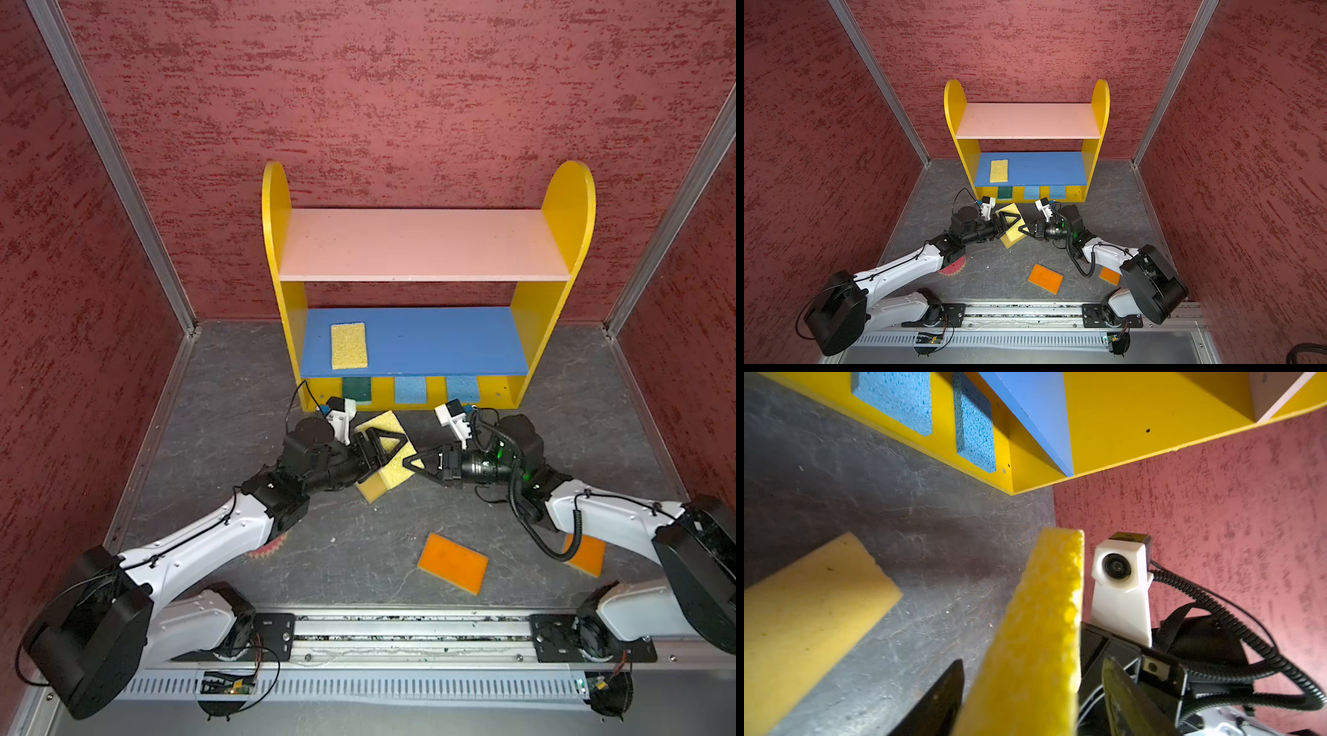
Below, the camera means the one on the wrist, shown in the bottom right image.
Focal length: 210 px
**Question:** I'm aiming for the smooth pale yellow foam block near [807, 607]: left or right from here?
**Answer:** Hmm, left.

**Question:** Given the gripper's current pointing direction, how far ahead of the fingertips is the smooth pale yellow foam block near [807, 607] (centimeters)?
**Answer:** 5.4 centimetres in the pointing direction.

